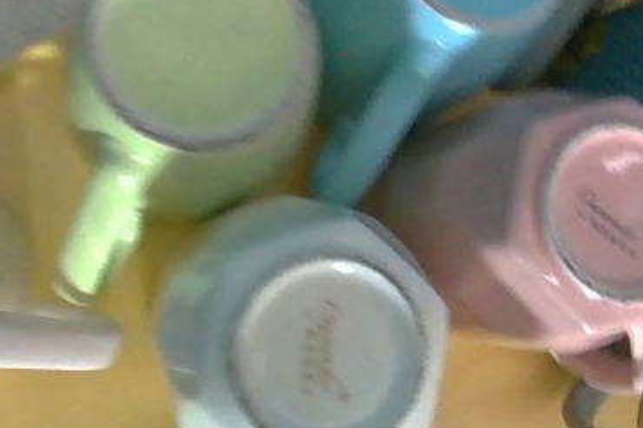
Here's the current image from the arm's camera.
1. Which side of the gripper, left or right, faces toward the pale pink ceramic mug in the camera image?
a) left
b) right
b
2. In an image editor, if I drag the pale pink ceramic mug horizontally until it overlaps the gripper, which direction, left or right, do I drag?
a) right
b) left
b
